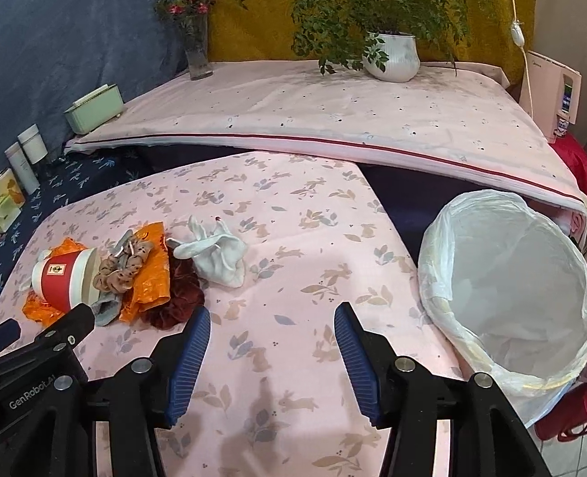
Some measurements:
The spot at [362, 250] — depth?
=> 288 millimeters
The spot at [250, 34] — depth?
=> 927 millimeters
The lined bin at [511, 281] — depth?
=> 338 millimeters
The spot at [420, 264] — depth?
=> 255 millimeters
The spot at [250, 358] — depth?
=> 220 millimeters
